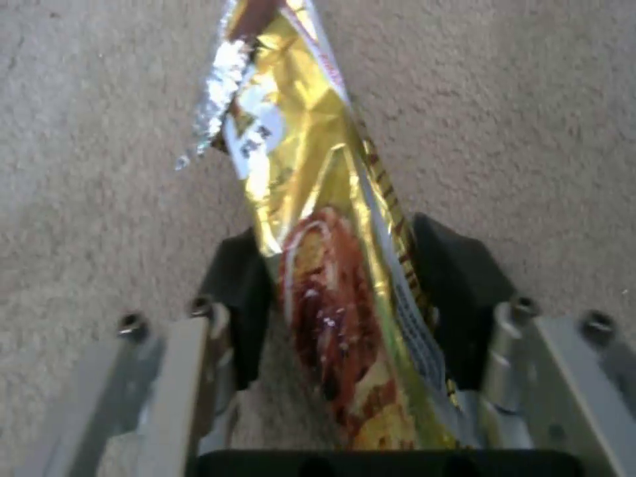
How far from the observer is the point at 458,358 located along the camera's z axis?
0.315 feet

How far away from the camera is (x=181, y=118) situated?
0.146 metres

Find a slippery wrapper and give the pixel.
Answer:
(318, 198)
